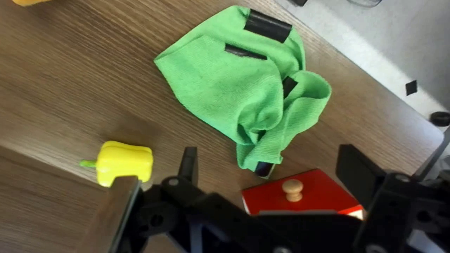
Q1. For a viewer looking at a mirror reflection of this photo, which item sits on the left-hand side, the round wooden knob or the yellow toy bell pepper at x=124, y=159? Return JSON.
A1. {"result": "the round wooden knob"}

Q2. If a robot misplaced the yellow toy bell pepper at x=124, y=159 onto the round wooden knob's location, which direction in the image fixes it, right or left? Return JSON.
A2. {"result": "left"}

